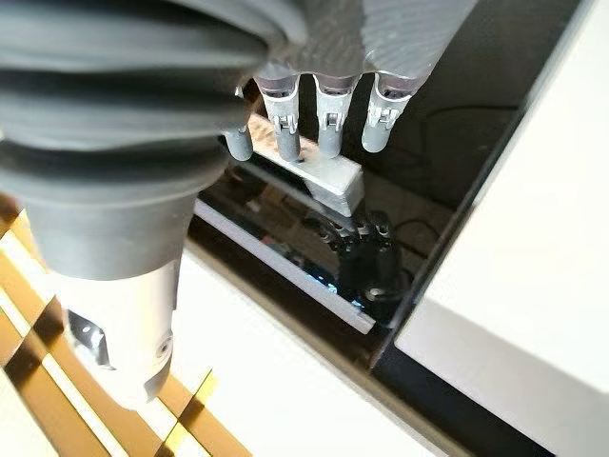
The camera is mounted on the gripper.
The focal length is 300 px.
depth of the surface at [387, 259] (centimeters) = 20.0
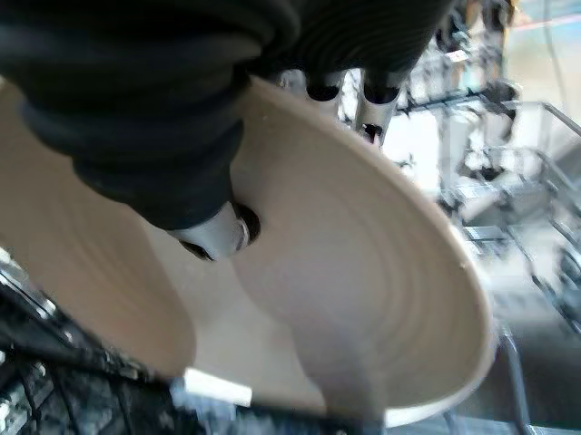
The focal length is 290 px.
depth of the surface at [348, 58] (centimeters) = 7.4
